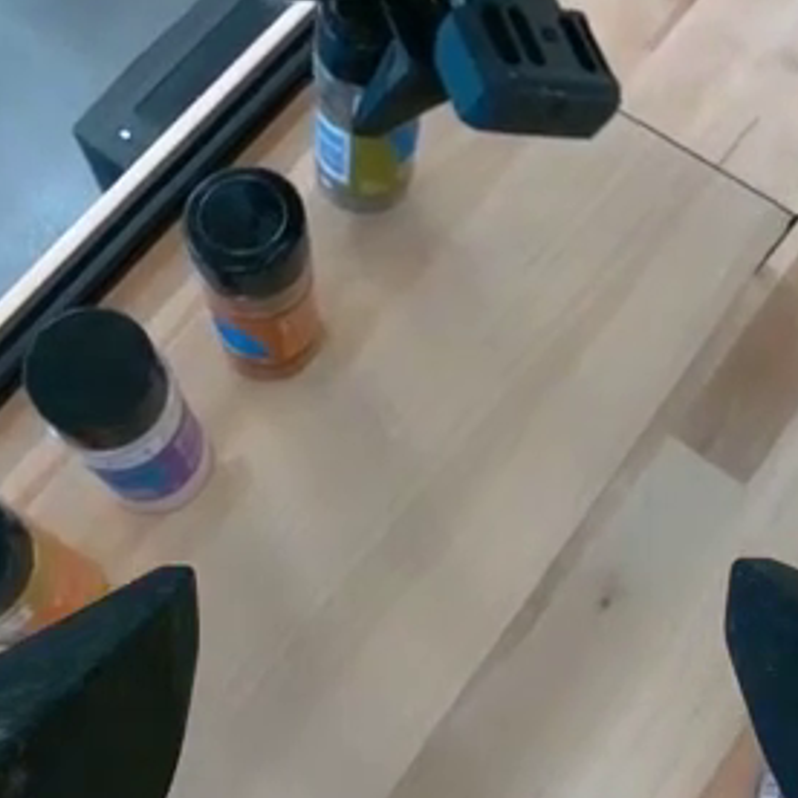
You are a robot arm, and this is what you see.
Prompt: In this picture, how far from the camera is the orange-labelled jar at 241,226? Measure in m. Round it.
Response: The depth is 0.33 meters.

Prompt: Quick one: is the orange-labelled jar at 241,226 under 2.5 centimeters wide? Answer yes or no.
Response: no

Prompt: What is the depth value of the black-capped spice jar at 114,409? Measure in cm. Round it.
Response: The camera is 31 centimeters from the black-capped spice jar at 114,409.

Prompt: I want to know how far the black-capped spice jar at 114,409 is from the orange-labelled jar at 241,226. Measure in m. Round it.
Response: Looks like 0.08 meters.

